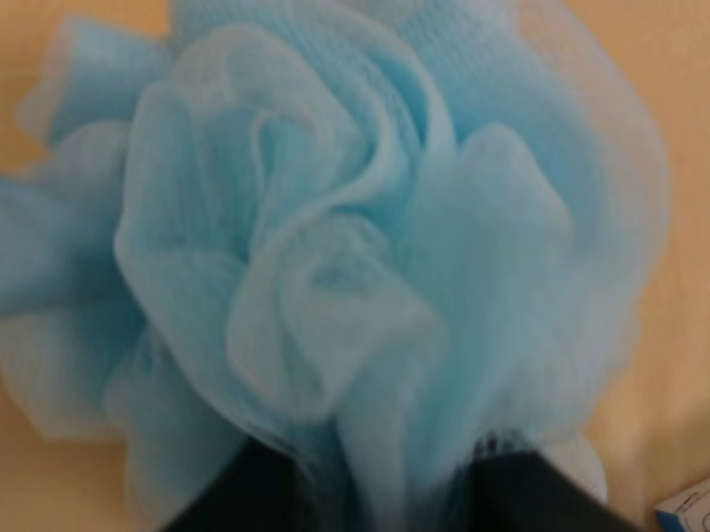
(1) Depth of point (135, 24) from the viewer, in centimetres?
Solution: 23.7
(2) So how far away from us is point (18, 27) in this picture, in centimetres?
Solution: 23.1
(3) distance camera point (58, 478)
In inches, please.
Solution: 8.0
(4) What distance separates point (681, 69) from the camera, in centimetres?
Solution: 26.7
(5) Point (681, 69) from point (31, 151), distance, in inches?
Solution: 9.5
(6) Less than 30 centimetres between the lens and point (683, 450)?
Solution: Yes.
